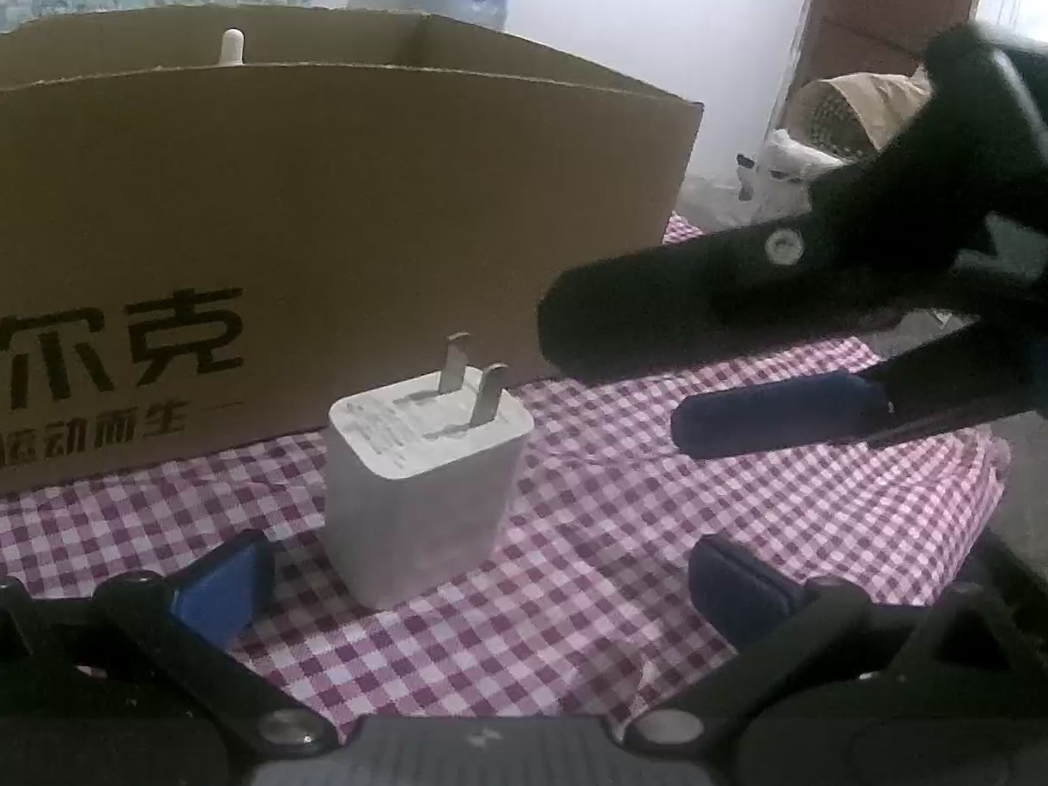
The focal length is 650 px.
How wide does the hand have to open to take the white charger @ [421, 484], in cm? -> 5.0 cm.
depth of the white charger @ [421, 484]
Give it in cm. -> 13.2 cm.
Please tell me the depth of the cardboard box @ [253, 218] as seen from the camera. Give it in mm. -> 152 mm.
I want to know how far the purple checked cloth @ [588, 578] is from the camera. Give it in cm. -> 17.6 cm.
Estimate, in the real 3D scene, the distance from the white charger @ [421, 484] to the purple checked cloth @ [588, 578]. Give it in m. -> 0.070 m.
